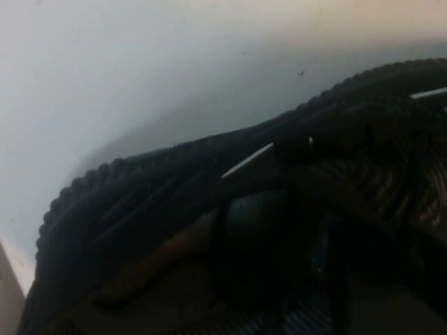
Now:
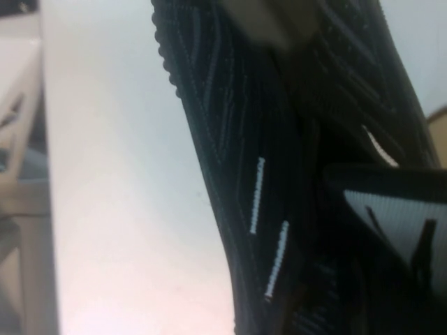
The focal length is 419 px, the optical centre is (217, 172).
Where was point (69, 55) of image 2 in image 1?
out of view
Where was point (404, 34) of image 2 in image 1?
out of view
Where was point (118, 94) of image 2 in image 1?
out of view
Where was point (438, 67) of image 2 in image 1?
out of view
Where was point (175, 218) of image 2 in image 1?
[136, 23]
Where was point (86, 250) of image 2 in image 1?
out of view
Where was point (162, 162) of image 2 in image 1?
out of view
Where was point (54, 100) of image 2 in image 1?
out of view
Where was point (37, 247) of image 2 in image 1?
out of view
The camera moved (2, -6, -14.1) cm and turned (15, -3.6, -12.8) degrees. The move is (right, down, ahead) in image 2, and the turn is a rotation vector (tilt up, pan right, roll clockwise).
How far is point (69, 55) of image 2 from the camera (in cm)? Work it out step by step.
Same point in image 1: out of view, so can't triangulate
Estimated depth ≈ 37.7 cm
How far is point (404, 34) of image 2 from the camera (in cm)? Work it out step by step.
Same point in image 1: out of view, so can't triangulate
Estimated depth ≈ 36.4 cm
